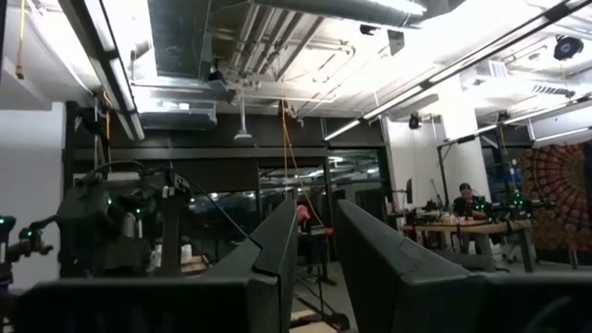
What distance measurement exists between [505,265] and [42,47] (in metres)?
5.549

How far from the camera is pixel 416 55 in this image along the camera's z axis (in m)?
3.715

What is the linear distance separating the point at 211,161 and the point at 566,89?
212.46 inches

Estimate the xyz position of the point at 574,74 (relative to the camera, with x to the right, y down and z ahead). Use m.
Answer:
(4.037, -1.292, 4.297)

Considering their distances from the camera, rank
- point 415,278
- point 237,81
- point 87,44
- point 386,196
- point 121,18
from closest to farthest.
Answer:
1. point 415,278
2. point 87,44
3. point 121,18
4. point 237,81
5. point 386,196

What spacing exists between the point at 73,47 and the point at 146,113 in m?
1.162

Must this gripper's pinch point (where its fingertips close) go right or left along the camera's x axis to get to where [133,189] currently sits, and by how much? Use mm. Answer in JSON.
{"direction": "left", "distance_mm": 285}

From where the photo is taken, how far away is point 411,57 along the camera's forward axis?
378.6 centimetres

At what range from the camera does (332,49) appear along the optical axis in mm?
3601

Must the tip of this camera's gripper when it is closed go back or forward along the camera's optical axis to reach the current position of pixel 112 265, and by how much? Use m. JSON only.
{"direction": "forward", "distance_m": 0.325}

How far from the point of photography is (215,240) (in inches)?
161.30

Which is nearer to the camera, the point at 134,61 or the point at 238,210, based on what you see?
the point at 134,61

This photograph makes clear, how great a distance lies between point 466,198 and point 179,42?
3443mm

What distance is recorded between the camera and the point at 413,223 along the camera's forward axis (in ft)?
12.211

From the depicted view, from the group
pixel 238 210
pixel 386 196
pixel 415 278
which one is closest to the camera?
pixel 415 278

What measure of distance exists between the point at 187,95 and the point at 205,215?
159.5 centimetres

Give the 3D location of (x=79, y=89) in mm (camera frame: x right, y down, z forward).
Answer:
(-2564, -897, 3565)

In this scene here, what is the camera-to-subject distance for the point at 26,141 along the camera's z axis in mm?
3365

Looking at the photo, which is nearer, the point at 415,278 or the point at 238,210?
the point at 415,278

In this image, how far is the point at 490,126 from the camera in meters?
4.765

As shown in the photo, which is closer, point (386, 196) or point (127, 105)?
point (127, 105)

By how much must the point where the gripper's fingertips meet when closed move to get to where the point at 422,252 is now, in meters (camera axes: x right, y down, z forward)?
(0.019, 0.002, -0.039)

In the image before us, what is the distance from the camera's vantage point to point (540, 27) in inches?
114.40

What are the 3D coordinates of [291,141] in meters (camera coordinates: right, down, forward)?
(-0.039, -0.397, 5.135)

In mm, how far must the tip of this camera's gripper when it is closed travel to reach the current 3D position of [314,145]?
5142

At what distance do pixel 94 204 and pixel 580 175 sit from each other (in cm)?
547.3

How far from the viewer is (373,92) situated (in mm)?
4676
